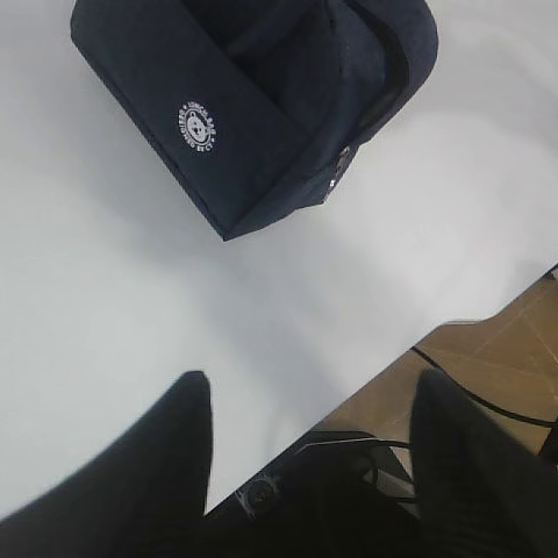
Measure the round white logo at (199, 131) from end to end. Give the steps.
True size ≈ 3.7 cm
Endpoints: (186, 103), (209, 150)
Size in pixels = sqrt((209 - 186)^2 + (150 - 103)^2) = 52 px
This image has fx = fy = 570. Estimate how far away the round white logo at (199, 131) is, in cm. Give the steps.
Distance = focal length * true size / size in pixels = 570 * 3.7 / 52 = 40.6 cm
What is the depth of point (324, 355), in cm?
46.7
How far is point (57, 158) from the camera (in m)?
0.453
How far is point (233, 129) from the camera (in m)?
0.408
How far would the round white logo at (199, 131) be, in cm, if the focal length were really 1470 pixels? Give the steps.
Distance = focal length * true size / size in pixels = 1470 * 3.7 / 52 = 104.6 cm
